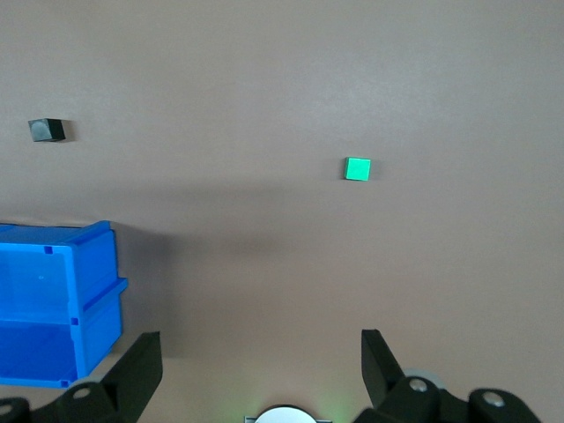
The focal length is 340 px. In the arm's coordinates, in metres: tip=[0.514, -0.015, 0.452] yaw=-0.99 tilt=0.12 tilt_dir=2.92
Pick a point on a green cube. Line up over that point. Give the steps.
Green cube: pixel (357, 167)
Where the gripper would land: (297, 195)
Gap right in the picture ≈ 0.100 m
Gap up in the picture ≈ 0.050 m
Picture right, in the arm's axes = (cos(yaw), sin(yaw)) = (cos(-0.99), sin(-0.99)) = (0.549, -0.836)
Picture up, in the arm's axes = (-sin(yaw), cos(yaw)) = (0.836, 0.549)
Move = gap right · picture right + gap up · picture up = 0.100 · (0.549, -0.836) + 0.050 · (0.836, 0.549) = (0.097, -0.056) m
Target = tip + move = (0.514, -0.015) + (0.097, -0.056) = (0.611, -0.071) m
Length of the move = √(0.097² + (-0.056)²) = 0.112 m
Lined up already (within 0.02 m)? 0.112 ≥ 0.02, so no
